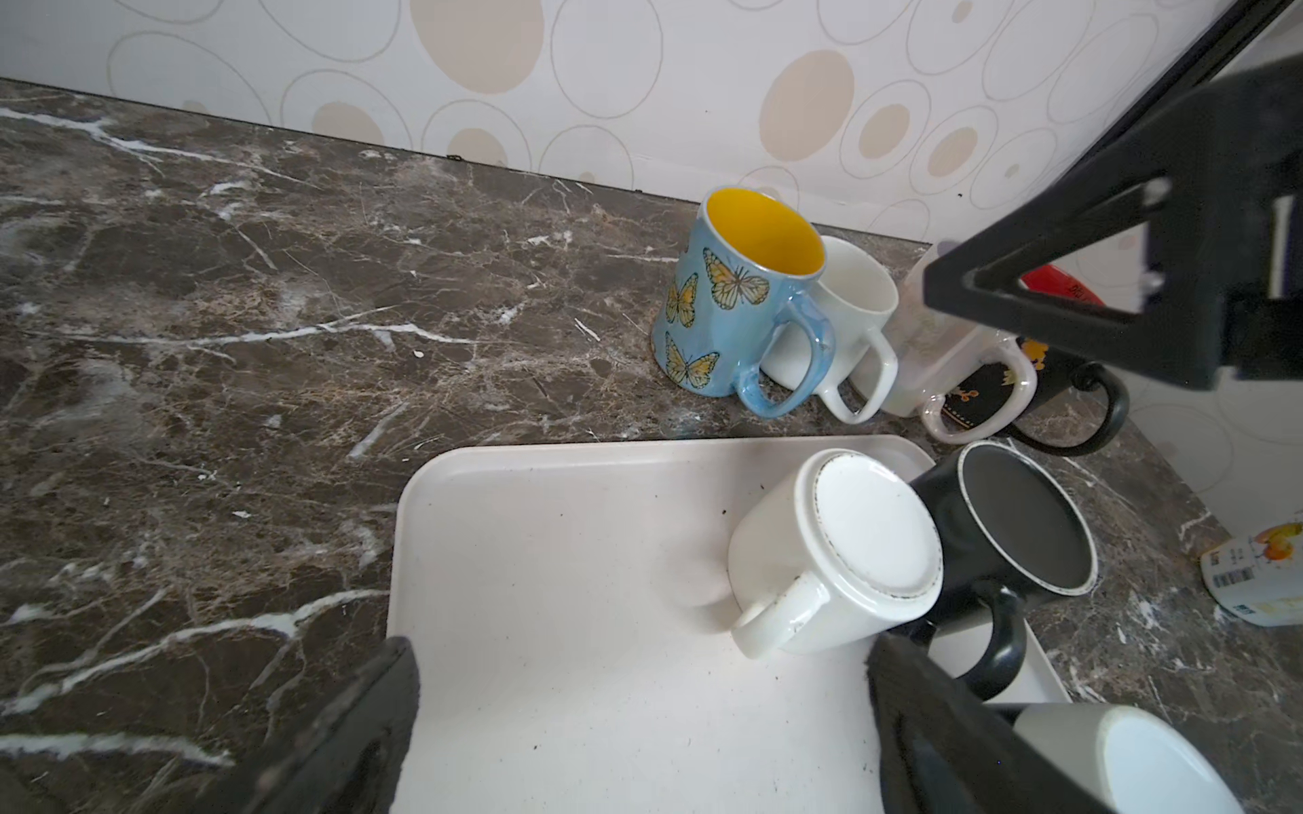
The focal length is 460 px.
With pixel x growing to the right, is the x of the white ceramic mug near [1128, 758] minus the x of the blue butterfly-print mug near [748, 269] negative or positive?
positive
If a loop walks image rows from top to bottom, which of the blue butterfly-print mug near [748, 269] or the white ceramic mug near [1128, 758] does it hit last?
the white ceramic mug
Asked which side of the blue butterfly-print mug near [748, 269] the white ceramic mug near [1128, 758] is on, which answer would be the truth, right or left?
right
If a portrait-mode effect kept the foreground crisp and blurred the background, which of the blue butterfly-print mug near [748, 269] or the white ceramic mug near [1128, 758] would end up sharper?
the white ceramic mug
